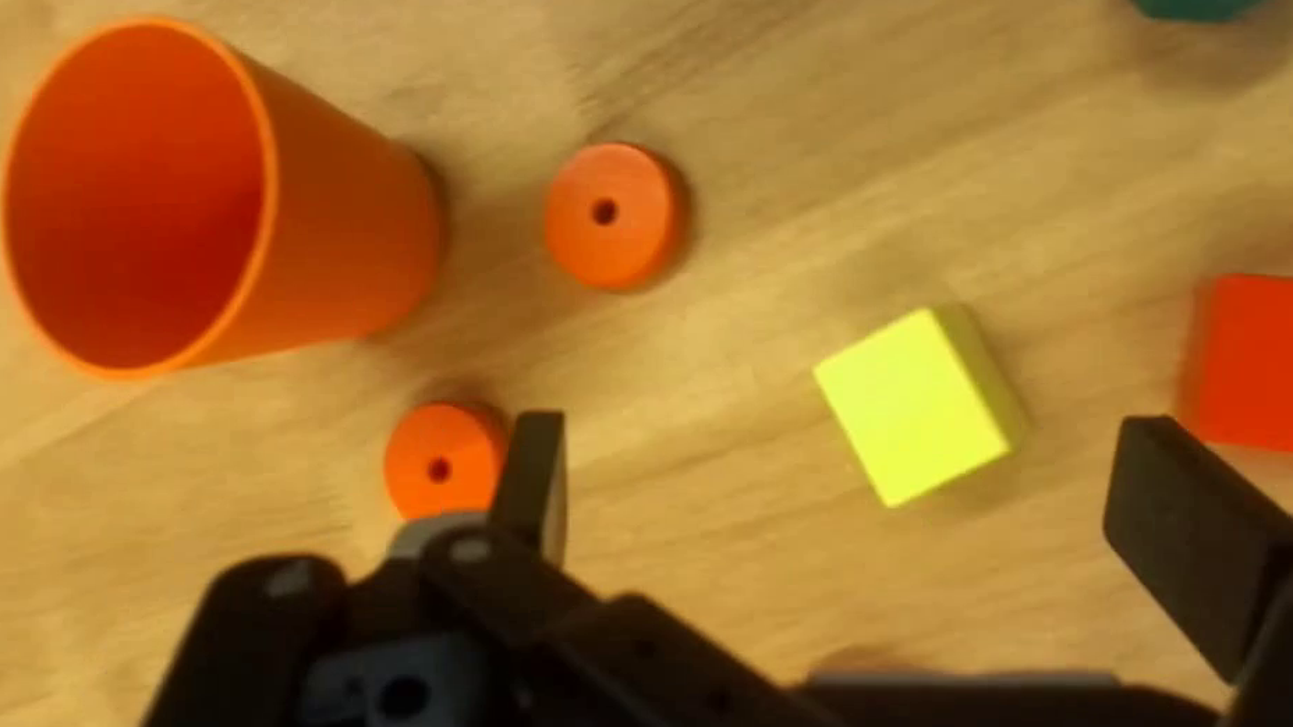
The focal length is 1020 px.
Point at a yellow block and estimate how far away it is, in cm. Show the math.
Location: (917, 393)
Opposite edges: (883, 328), (962, 474)
Span in the image = √((962 − 883)² + (474 − 328)²) = 166 px
Physical span ≈ 3.4 cm
Distance = focal length × physical span / span in the image = 1020 × 3.4 / 166 = 20.9 cm
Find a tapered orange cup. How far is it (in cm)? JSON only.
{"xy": [225, 236], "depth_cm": 28.2}
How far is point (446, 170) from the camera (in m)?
0.285
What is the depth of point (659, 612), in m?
0.097
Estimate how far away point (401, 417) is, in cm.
29.0
